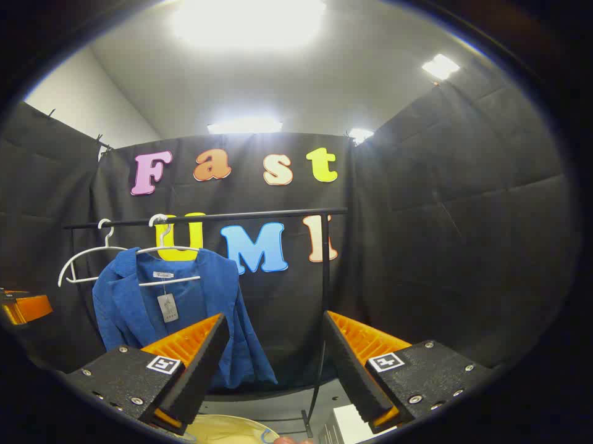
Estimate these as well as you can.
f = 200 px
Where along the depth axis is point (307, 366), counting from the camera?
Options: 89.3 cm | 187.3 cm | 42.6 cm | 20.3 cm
89.3 cm
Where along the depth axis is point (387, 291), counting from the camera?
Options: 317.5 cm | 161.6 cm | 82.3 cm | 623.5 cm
82.3 cm
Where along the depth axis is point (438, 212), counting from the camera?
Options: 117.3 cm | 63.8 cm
63.8 cm
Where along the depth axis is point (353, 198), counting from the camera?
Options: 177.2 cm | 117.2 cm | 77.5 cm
117.2 cm
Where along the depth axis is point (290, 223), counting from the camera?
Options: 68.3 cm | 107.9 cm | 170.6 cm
107.9 cm
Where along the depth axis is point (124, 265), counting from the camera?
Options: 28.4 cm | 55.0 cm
28.4 cm
